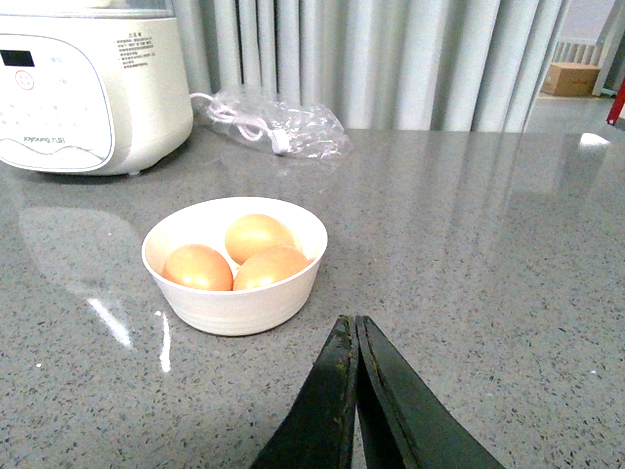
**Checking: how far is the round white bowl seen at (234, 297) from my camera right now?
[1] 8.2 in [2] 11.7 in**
[1] 8.2 in

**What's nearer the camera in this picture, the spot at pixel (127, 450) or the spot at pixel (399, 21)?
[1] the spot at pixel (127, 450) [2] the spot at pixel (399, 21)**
[1] the spot at pixel (127, 450)

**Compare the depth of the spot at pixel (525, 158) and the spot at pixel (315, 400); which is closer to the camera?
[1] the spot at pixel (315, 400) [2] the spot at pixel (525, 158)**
[1] the spot at pixel (315, 400)

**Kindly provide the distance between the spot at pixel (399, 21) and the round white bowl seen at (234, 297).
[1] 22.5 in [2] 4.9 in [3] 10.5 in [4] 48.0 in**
[1] 22.5 in

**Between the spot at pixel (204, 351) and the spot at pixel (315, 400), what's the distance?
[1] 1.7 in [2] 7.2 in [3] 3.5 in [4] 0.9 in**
[2] 7.2 in

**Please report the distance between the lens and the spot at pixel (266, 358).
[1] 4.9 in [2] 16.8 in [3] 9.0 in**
[3] 9.0 in

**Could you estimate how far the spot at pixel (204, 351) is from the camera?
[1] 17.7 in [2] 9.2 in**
[2] 9.2 in

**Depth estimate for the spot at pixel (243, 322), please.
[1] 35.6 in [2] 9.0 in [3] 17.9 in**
[2] 9.0 in

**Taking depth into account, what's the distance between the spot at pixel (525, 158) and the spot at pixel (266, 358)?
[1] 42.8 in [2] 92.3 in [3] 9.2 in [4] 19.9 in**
[4] 19.9 in

